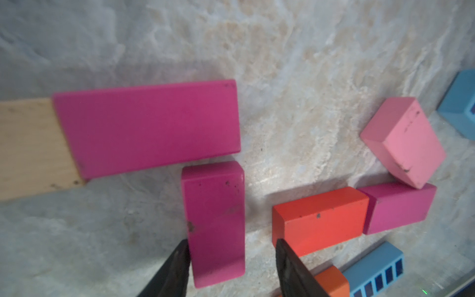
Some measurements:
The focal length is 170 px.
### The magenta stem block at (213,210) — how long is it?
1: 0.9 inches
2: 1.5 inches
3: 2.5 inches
3

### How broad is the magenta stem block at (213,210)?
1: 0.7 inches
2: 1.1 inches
2

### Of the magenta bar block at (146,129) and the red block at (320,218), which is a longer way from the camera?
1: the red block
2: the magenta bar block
1

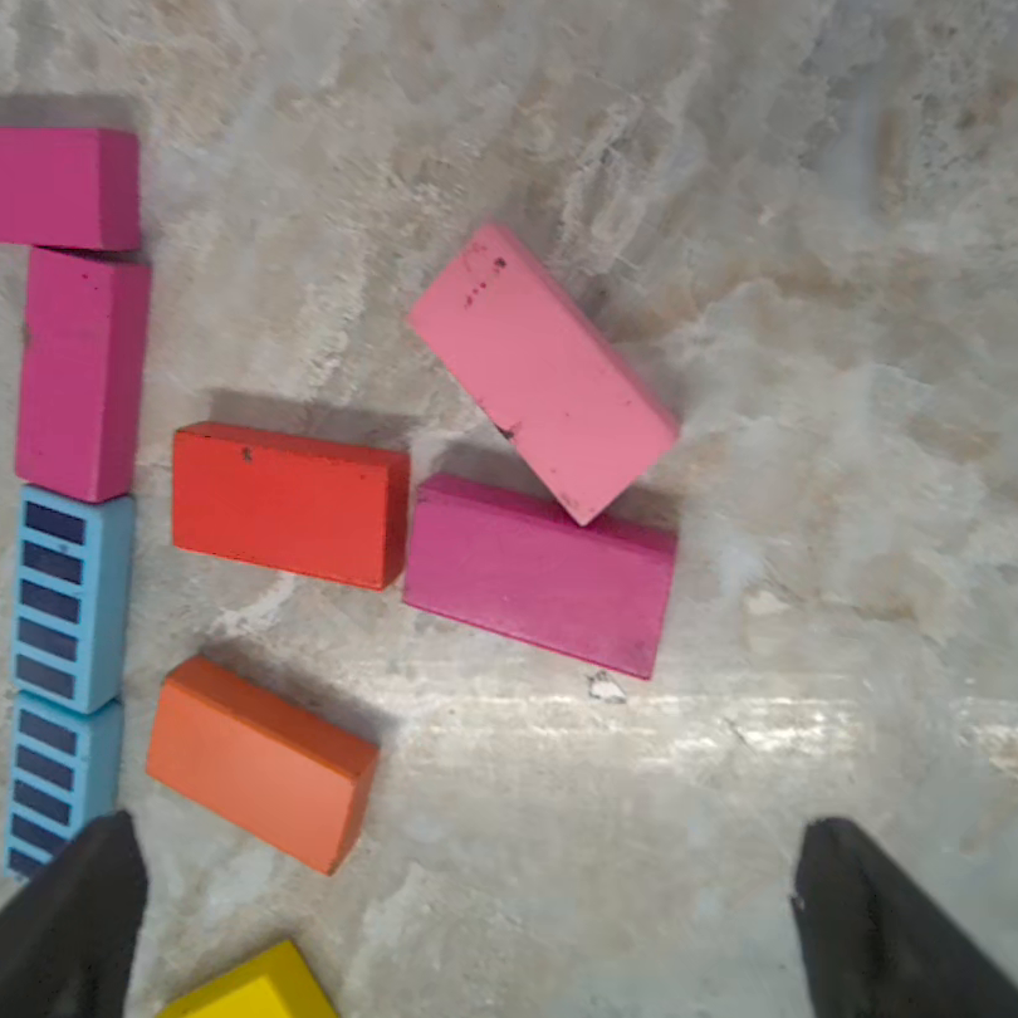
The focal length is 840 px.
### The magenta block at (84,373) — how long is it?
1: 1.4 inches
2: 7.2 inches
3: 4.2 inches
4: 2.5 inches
4

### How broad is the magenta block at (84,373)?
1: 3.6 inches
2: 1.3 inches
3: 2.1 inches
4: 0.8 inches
2

